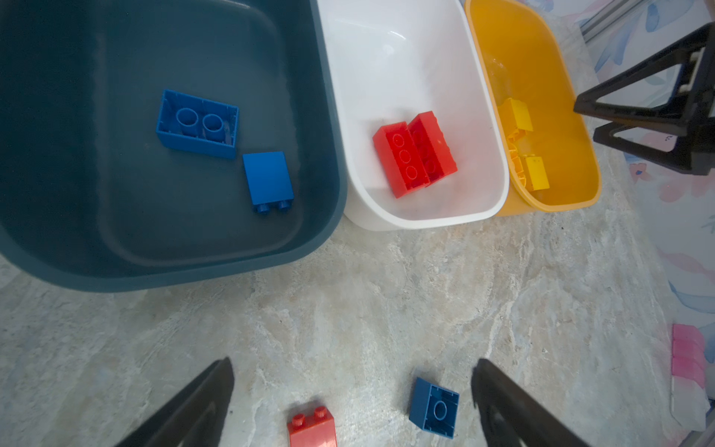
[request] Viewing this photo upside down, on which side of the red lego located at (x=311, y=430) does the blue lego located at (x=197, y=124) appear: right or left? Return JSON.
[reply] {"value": "right"}
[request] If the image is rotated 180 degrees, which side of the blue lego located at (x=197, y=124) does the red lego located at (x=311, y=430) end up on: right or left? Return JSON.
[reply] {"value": "left"}
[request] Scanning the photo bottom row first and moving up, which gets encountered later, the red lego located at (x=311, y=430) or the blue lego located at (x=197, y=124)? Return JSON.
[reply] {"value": "the blue lego"}
